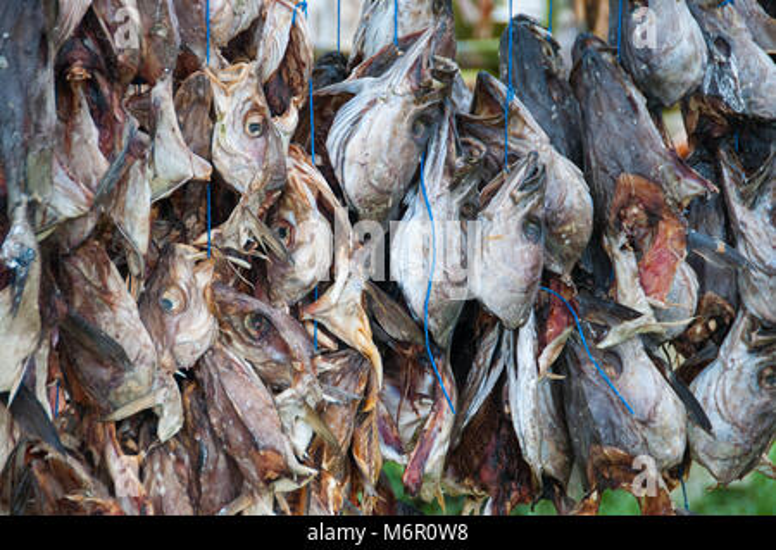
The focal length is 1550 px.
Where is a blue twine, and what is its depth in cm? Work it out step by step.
Position in the image: (431, 278)
Opposite edges: (425, 154), (452, 409)
Span in pixels = √((452 - 425)² + (409 - 154)²) = 256 px
Actual span ≈ 31.5 cm
Distance = focal length × actual span / span in pixels = 1550 × 31.5 / 256 = 190.7 cm
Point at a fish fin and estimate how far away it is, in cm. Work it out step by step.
Position in the image: (95, 340)
Opposite edges: (64, 318), (131, 366)
Span in pixels = √((131 - 64)² + (366 - 318)²) = 82 px
Actual span ≈ 9.2 cm
Distance = focal length × actual span / span in pixels = 1550 × 9.2 / 82 = 173.9 cm
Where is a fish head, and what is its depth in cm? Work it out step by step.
Position in the image: (511, 242)
Opposite edges: (502, 321), (521, 161)
Span in pixels = √((521 - 502)² + (321 - 161)²) = 161 px
Actual span ≈ 19.7 cm
Distance = focal length × actual span / span in pixels = 1550 × 19.7 / 161 = 189.7 cm
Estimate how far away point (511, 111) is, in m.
1.939
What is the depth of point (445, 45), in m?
1.968
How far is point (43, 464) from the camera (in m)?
1.720
